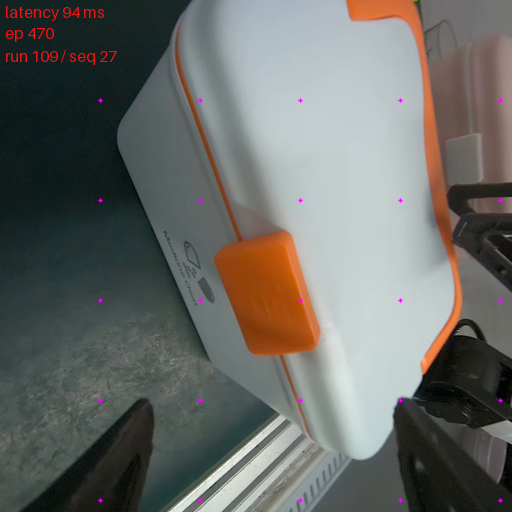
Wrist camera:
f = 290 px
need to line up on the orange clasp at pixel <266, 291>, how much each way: 0.1 in left and 0.8 in up in the gripper's frame.
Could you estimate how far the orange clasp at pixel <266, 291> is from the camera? About 4.9 in.
